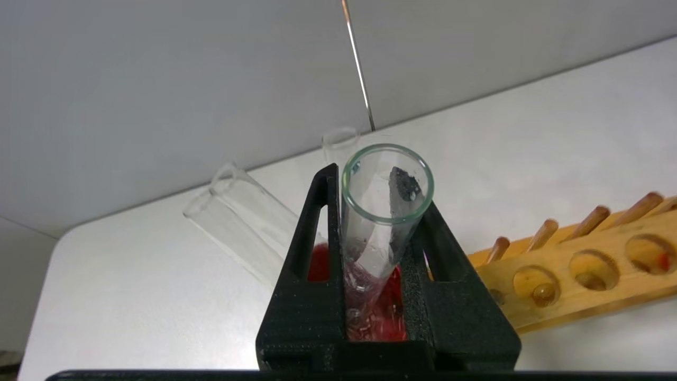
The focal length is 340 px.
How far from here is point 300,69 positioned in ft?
0.918

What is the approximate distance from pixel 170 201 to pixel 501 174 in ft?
1.146

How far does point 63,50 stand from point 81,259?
253 mm

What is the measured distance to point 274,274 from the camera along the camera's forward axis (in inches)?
12.47

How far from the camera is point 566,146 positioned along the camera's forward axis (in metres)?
0.306

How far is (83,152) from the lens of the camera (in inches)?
12.22

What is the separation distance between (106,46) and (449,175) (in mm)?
291

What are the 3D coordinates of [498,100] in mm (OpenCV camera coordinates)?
(167, -90, 347)

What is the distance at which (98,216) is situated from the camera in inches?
15.73

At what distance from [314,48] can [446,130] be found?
0.159 m

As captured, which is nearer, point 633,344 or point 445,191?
point 633,344

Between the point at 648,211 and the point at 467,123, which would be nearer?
the point at 648,211

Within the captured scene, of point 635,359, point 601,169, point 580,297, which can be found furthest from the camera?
point 601,169

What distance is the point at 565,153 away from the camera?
0.994ft

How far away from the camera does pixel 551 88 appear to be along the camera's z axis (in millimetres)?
339

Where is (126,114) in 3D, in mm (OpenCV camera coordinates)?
(-174, -61, 283)

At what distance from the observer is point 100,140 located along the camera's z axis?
0.302 m
